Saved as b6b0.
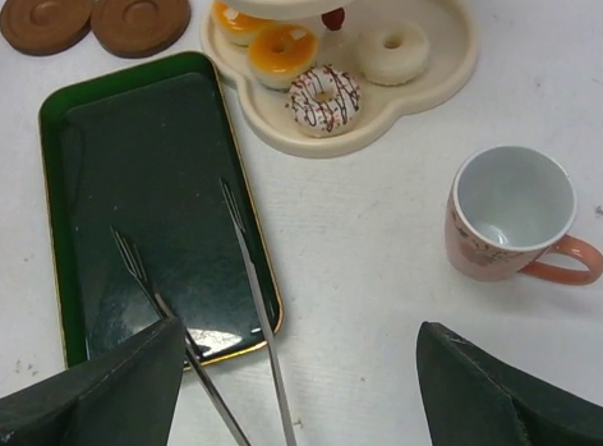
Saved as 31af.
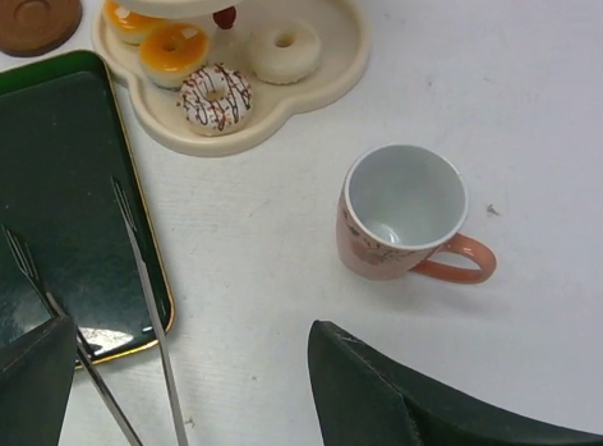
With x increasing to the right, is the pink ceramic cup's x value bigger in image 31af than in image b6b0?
No

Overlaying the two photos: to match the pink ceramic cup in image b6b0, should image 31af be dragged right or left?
Right

